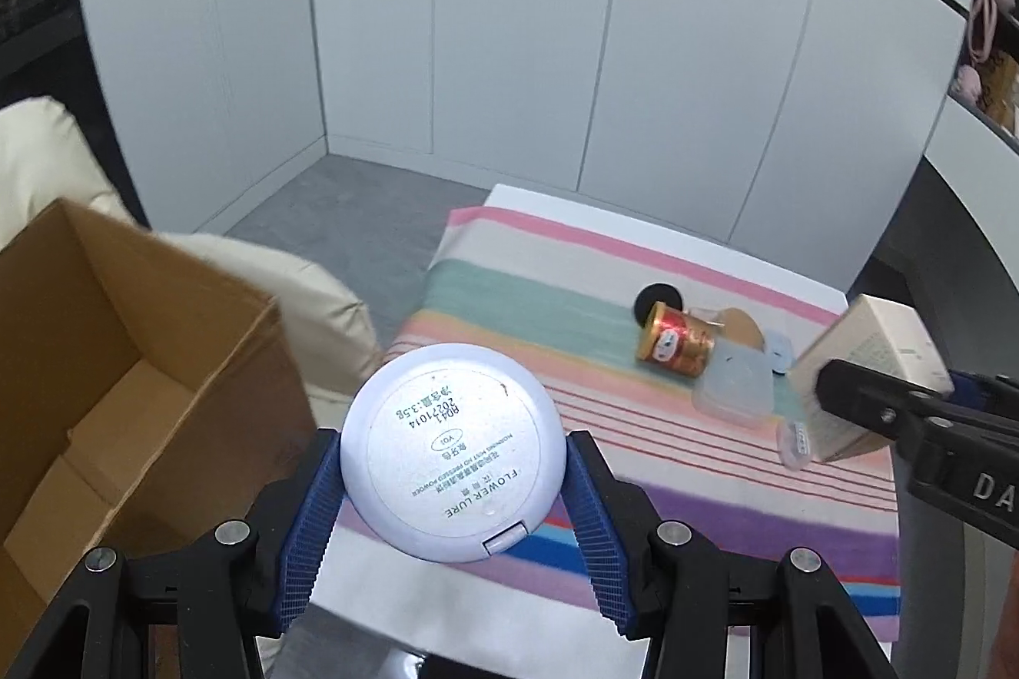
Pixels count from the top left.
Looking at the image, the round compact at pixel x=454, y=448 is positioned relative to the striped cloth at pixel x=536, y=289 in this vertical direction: down.
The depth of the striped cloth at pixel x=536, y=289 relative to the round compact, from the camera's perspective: farther.
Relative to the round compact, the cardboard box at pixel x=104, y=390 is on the left in the image.
